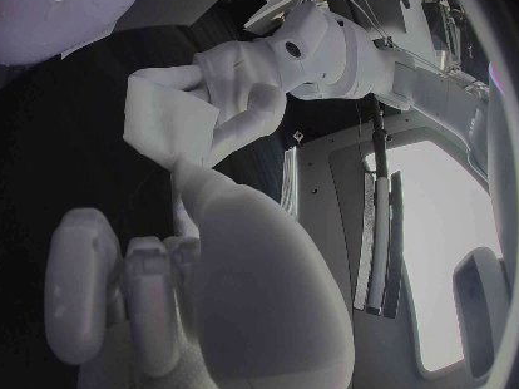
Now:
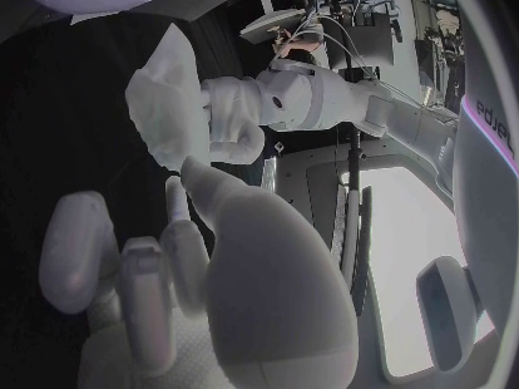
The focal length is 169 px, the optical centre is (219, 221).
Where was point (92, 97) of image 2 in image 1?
[100, 119]
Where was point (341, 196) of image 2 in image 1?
[369, 185]
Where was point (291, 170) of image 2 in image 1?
[313, 158]
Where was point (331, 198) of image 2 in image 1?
[358, 186]
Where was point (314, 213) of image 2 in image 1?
[340, 205]
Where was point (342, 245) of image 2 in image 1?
[373, 239]
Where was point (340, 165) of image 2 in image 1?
[364, 146]
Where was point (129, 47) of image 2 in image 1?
[133, 62]
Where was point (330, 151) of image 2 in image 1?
[353, 132]
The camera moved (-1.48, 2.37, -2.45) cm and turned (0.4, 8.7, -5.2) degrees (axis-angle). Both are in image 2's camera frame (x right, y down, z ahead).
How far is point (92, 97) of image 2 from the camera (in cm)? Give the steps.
Same point in image 1: (100, 119)
Lens distortion: too large to triangulate
Depth by eye ≈ 45.1 cm
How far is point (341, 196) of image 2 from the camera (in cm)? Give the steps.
Same point in image 1: (369, 185)
Lens distortion: too large to triangulate
Depth by eye ≈ 53.3 cm
